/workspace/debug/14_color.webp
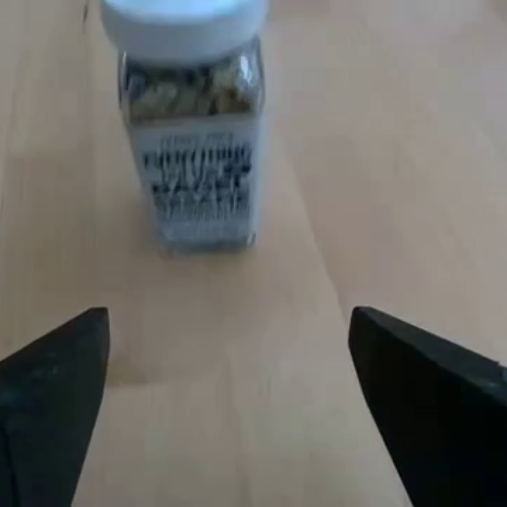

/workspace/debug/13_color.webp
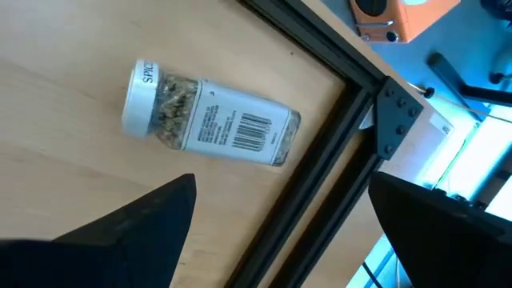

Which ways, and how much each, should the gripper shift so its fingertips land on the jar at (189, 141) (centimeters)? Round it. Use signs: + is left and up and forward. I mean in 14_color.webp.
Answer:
[1, 4, 4]
